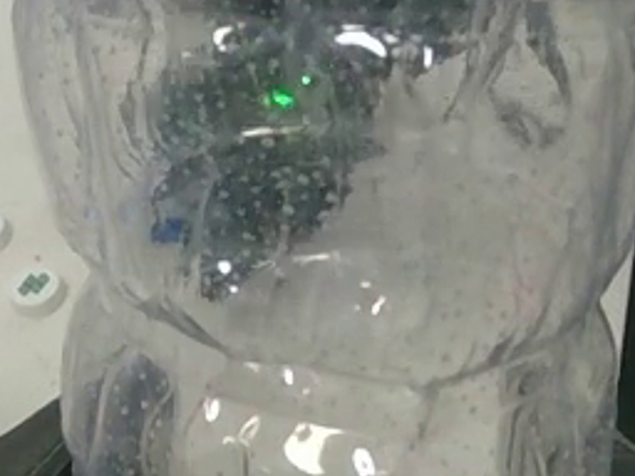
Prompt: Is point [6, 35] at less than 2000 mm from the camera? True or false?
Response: True

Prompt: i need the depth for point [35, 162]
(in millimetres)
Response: 692 mm

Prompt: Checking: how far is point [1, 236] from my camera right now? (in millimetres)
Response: 644 mm

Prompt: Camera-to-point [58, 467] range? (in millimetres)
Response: 104 mm

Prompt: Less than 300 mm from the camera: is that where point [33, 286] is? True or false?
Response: False

